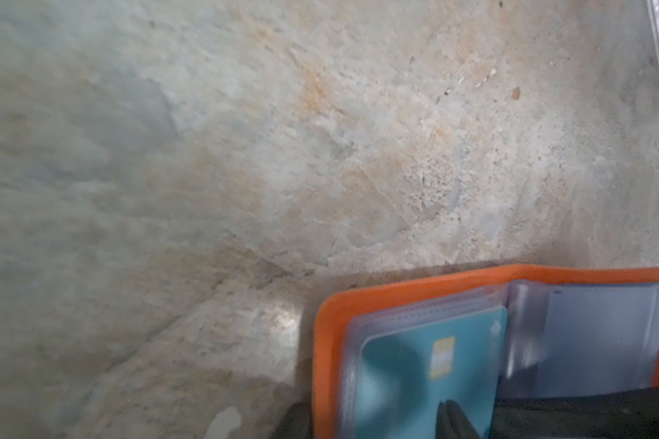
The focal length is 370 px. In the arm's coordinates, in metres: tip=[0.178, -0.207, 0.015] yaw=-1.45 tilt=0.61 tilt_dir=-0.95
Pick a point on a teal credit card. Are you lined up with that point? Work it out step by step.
Teal credit card: at (434, 363)
Where the gripper would land if it went straight down: (363, 417)
Gap right in the image ≈ 0.022 m
Gap up in the image ≈ 0.008 m
Image right, in the arm's axes = (cos(yaw), sin(yaw)) = (cos(-1.45), sin(-1.45)) = (0.121, -0.993)
Image up, in the arm's axes = (-sin(yaw), cos(yaw)) = (0.993, 0.121)
Move = gap right * image right + gap up * image up = 0.022 * (0.121, -0.993) + 0.008 * (0.993, 0.121) = (0.011, -0.021) m
Goal = tip + move = (0.178, -0.207) + (0.011, -0.021) = (0.189, -0.228) m
Distance to move = sqrt(0.011^2 + (-0.021)^2) = 0.024 m
Lined up (within 0.02 m)? 0.024 >= 0.02, so no
